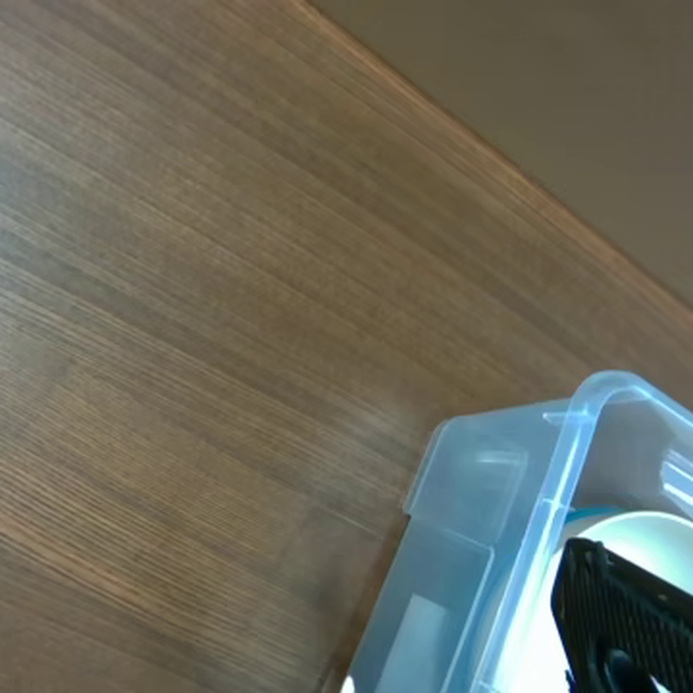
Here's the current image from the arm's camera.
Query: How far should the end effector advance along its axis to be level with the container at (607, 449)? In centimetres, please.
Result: 20.9
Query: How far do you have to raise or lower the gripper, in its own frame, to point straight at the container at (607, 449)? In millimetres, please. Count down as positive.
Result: 126
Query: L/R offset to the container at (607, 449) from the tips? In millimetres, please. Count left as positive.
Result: -189
